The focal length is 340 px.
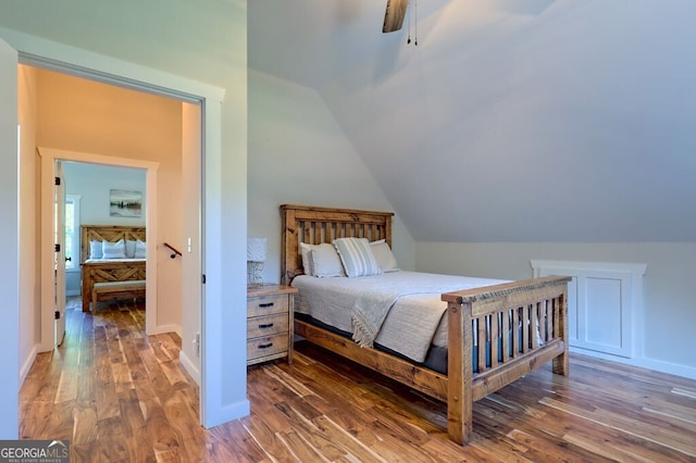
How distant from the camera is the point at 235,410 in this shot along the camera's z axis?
206cm

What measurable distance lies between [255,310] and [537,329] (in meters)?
2.20

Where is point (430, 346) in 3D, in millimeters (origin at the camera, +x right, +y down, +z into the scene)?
(491, 686, 2029)

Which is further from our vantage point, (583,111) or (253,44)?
(253,44)

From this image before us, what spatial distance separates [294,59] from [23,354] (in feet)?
10.7

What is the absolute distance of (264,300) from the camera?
9.39ft

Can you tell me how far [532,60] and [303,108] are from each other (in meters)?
2.16

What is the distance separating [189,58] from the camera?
1920 millimetres

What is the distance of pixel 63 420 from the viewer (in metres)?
2.02

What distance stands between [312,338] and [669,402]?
2595mm

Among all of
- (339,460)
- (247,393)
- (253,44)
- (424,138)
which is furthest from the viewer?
(424,138)

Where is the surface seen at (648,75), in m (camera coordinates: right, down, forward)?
(1.82, -0.94, 2.05)

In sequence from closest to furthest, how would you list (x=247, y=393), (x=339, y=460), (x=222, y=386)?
(x=339, y=460), (x=222, y=386), (x=247, y=393)

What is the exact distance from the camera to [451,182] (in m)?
3.64

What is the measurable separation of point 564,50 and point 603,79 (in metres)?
0.31

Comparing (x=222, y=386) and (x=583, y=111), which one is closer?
(x=222, y=386)

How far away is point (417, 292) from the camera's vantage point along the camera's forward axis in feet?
7.92

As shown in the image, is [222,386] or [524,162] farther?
[524,162]

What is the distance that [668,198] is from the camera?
8.35 feet

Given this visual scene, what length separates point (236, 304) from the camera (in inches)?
82.0

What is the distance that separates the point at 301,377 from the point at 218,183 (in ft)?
5.43

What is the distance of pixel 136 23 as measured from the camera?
5.73ft

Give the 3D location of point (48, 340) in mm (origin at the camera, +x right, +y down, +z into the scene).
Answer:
(-2855, 1042, 3232)
